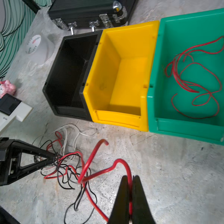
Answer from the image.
Who's farther from the camera here, the spot at 6,104 or the spot at 218,94? The spot at 6,104.
From where this photo was taken, how far away is the spot at 0,191? 39.6 centimetres.
Of the spot at 127,149 and the spot at 47,125, which sits deeper in the scene? The spot at 47,125.
What's the depth of the spot at 31,102 in this frame? 45.8 centimetres.
